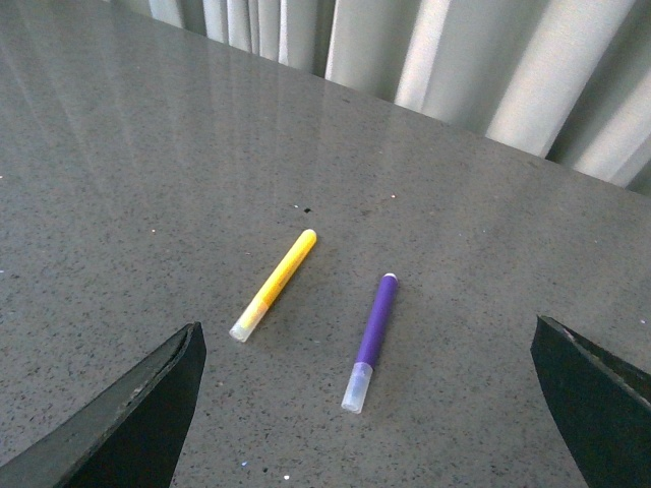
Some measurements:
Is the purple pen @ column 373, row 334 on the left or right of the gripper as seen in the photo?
right
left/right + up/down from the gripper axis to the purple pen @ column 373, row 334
3.2 cm right; 16.2 cm down
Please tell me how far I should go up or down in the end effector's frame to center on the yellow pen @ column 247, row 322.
14.9 cm down
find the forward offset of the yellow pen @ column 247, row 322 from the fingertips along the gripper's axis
18.1 cm
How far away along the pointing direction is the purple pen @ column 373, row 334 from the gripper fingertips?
18.1 cm
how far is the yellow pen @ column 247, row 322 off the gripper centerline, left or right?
7.2 cm left
